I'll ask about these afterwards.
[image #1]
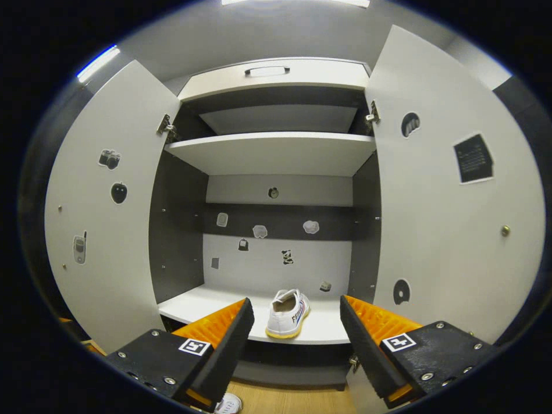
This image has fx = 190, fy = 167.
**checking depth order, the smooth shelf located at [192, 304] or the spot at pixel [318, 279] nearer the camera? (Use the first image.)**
The smooth shelf located at [192, 304]

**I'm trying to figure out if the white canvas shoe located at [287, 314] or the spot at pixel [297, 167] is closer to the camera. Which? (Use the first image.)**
The white canvas shoe located at [287, 314]

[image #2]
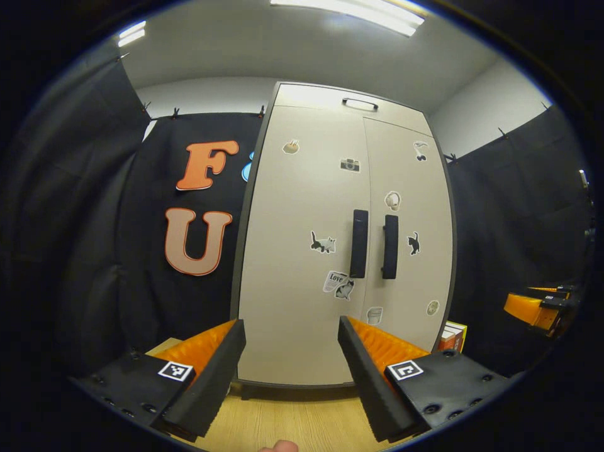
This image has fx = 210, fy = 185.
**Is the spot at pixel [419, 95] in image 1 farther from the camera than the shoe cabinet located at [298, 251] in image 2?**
No

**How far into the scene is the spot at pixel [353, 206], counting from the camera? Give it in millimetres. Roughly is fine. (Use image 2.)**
~417 mm

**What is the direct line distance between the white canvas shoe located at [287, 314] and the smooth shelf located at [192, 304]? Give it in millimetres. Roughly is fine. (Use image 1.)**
~283 mm

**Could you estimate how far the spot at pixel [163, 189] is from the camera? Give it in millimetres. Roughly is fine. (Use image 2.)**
~797 mm

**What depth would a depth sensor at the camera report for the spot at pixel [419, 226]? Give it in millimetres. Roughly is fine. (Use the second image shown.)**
~426 mm

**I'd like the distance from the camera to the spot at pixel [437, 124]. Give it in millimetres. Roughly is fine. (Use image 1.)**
~119 mm

